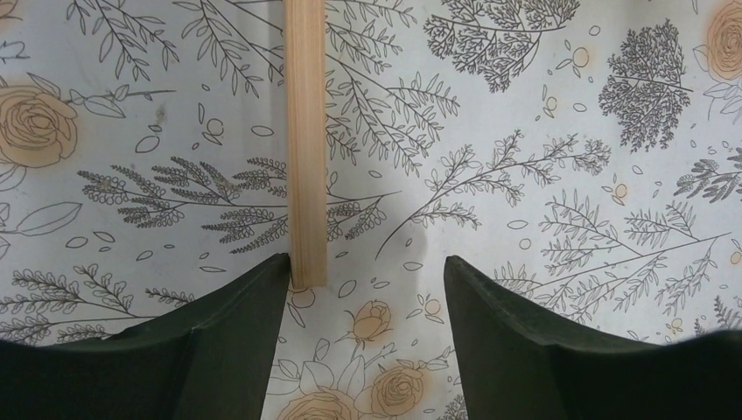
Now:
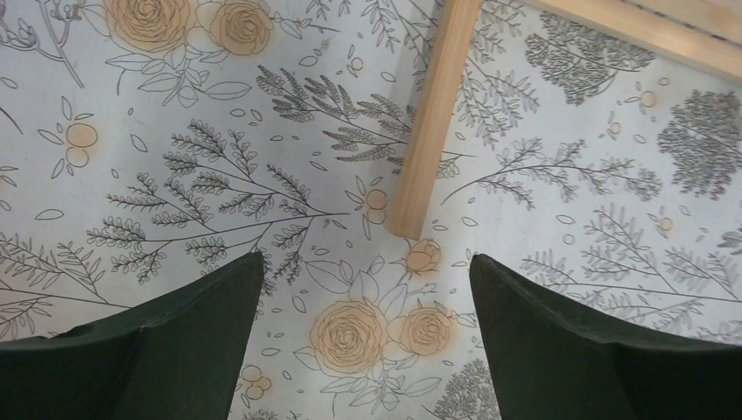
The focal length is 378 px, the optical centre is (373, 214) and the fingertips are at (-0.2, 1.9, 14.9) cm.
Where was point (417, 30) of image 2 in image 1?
[280, 57]
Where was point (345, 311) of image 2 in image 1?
[302, 408]
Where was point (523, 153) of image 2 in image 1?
[455, 168]
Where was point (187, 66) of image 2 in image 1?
out of view
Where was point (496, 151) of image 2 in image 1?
[423, 177]
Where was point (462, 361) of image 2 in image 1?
[443, 403]
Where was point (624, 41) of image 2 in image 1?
out of view
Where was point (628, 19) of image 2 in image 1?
out of view
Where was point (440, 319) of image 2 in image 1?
[409, 374]
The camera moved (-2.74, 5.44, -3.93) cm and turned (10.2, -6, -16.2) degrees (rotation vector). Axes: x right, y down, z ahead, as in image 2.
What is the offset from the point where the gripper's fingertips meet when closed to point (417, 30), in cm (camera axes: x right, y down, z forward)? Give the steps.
Same point in image 1: (280, 57)
Lens distortion: small
Corrected for the turn = (280, 57) rotated by (-10.2, 6, 16.2) degrees = (360, 119)
Shift in y = 119 - 30 = 89 px
Pixels from centre = 119 - 214 = -95 px
Depth = (focal length * move down - pixels from centre * move ahead) / shift = (378 * 5.44 - (-95) * (-3.93)) / 89 = (2056.32 - 373.35) / 89 = 1682.97 / 89 = 18.9 cm
Right of the camera = (x - centre x) * depth / focal length = (417 - 373) * 18.9 / 378 = 2.2 cm
Down from the camera = (y - centre y) * depth / focal length = (30 - 214) * 18.9 / 378 = -9.2 cm
Offset = (right, down, depth) - fingertips = (2.2, -9.2, 18.9) - (-0.2, 1.9, 14.9) = (2.4, -11.1, 4.0) cm
Between the fingers? no
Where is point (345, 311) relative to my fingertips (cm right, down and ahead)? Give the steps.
Same point in image 1: (302, 408)
Lens distortion: small
Corrected for the turn = (302, 408) rotated by (-10.2, 6, 16.2) degrees = (271, 470)
Shift in y = 470 - 311 = 159 px
Pixels from centre = 470 - 214 = 256 px
Depth = (focal length * move down - pixels from centre * move ahead) / shift = (378 * 5.44 - 256 * (-3.93)) / 159 = (2056.32 - (-1006.08)) / 159 = 3062.4 / 159 = 19.3 cm
Right of the camera = (x - centre x) * depth / focal length = (345 - 373) * 19.3 / 378 = -1.4 cm
Down from the camera = (y - centre y) * depth / focal length = (311 - 214) * 19.3 / 378 = 5.0 cm
Offset = (right, down, depth) - fingertips = (-1.4, 5.0, 19.3) - (-0.2, 1.9, 14.9) = (-1.2, 3.1, 4.4) cm
Between the fingers? no
